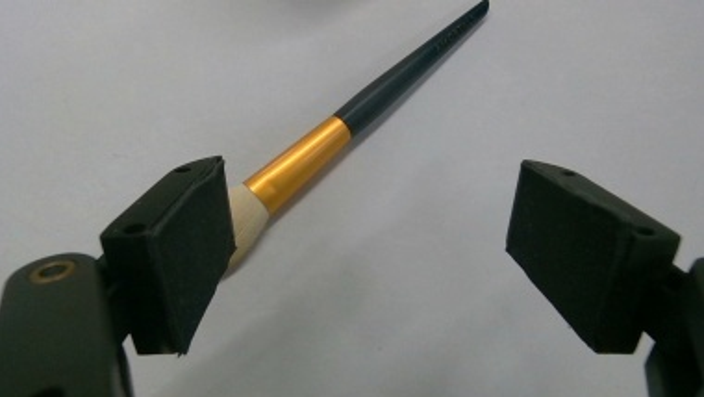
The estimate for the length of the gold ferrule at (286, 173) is 0.04 m.
